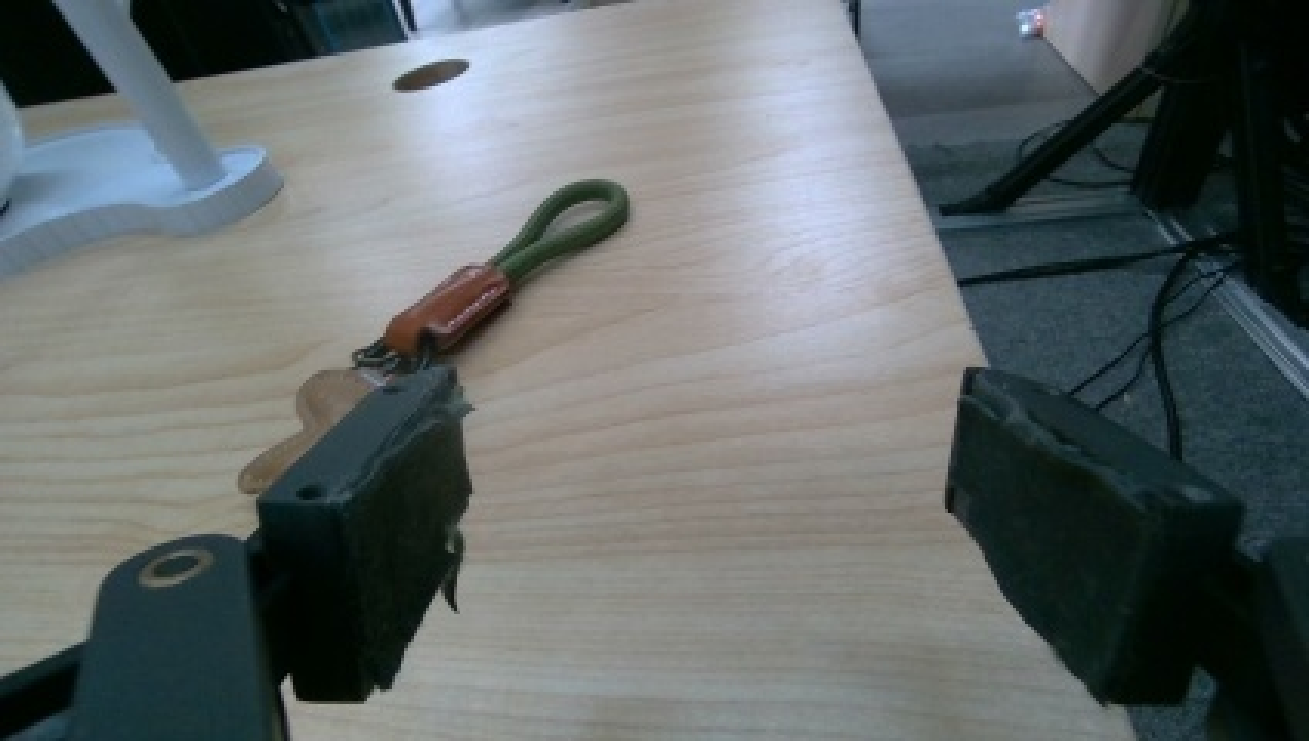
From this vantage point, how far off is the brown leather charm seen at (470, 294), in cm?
That's 20.6 cm.
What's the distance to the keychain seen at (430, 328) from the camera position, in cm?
The keychain seen at (430, 328) sits about 19.6 cm away.
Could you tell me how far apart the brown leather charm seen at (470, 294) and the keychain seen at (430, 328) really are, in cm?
My estimate is 1.7 cm.
